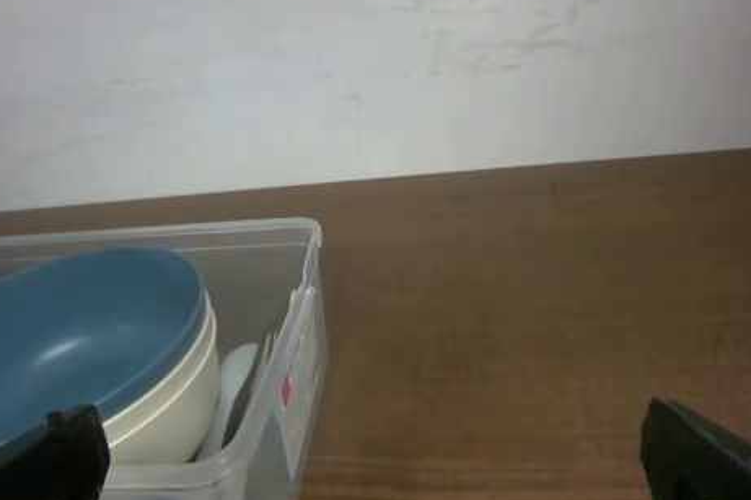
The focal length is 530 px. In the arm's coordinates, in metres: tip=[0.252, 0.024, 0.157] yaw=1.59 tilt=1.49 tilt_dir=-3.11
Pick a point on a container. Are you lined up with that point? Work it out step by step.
Container: pixel (225, 494)
Going straight down, the gripper lands: below the image
Error right in the image: about -0.056 m
Error up in the image: about 0.047 m
Image right, in the arm's axes = (cos(yaw), sin(yaw)) = (cos(1.59), sin(1.59)) = (-0.019, 1.000)
Image up, in the arm's axes = (-sin(yaw), cos(yaw)) = (-1.000, -0.019)
Move = error right * image right + error up * image up = -0.056 * (-0.019, 1.000) + 0.047 * (-1.000, -0.019) = (-0.046, -0.057) m
Target = tip + move = (0.252, 0.024) + (-0.046, -0.057) = (0.206, -0.033) m
Length of the move = sqrt((-0.046)^2 + (-0.057)^2) = 0.073 m
Lined up (within 0.02 m)? 0.073 >= 0.02, so no
